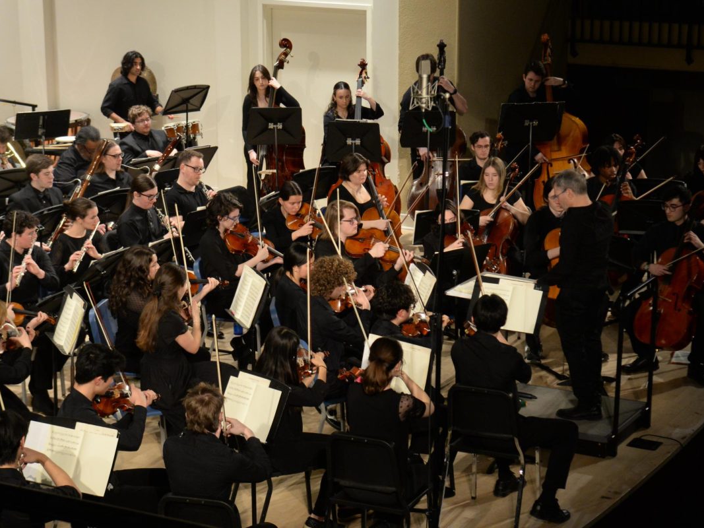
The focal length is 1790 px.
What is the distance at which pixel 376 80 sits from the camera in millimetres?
19280

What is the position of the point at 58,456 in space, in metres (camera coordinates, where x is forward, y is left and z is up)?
(6.42, 1.05, -0.69)

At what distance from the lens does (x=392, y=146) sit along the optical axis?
19.4m

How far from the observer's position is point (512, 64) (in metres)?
20.1

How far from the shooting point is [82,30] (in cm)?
2116

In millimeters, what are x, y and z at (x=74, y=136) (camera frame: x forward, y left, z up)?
(19598, 3032, 1386)

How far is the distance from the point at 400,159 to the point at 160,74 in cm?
339

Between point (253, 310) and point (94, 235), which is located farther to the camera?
point (94, 235)

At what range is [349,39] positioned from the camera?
20251 mm

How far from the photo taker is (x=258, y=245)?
466 inches

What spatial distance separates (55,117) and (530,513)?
975cm

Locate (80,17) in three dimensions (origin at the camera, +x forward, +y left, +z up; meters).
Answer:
(21.13, 3.20, 2.90)

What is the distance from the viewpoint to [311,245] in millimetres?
12994

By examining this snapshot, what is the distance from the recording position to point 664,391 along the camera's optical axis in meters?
11.1

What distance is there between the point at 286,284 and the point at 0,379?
2089mm

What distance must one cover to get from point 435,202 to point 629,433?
5.57 metres

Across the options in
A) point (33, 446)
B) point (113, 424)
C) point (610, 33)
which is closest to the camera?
point (33, 446)

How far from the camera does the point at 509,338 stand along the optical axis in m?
13.0

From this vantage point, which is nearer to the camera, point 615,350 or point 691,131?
point 615,350

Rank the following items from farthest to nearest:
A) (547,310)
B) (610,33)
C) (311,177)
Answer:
(610,33) → (311,177) → (547,310)

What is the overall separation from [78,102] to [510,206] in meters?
10.2

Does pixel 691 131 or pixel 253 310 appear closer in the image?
pixel 253 310

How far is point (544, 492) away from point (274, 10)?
12938 millimetres
